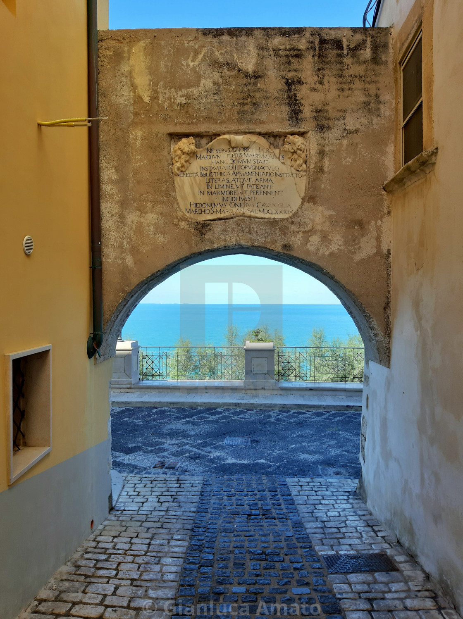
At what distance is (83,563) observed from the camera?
12.5ft

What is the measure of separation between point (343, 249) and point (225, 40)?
2.68 meters

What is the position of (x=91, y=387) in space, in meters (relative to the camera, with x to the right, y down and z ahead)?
(-1.51, 0.84, 4.58)

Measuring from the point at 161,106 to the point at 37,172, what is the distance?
2.00 metres

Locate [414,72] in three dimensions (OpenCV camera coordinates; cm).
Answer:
(182, -237, 427)

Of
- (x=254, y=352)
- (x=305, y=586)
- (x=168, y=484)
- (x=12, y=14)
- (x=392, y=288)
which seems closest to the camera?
(x=12, y=14)

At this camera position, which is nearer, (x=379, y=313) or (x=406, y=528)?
(x=406, y=528)

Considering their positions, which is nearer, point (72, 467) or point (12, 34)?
point (12, 34)

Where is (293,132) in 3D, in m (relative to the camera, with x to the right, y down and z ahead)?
(0.69, -1.97, 4.75)

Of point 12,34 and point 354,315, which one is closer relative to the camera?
point 12,34

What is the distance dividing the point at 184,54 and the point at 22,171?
2.68 metres

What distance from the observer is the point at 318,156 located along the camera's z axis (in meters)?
4.73

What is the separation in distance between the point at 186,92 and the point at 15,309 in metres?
3.18

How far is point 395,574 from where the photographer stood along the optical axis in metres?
3.55

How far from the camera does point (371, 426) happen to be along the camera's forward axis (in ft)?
17.0

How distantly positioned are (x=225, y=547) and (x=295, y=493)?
1.55 m

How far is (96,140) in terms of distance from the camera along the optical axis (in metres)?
4.59

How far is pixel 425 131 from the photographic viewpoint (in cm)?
377

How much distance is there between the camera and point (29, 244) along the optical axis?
10.4ft

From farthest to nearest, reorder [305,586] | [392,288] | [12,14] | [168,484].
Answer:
[168,484] → [392,288] → [305,586] → [12,14]

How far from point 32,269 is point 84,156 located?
1.78 m

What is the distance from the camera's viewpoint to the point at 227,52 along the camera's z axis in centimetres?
477

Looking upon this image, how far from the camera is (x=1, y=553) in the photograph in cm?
274
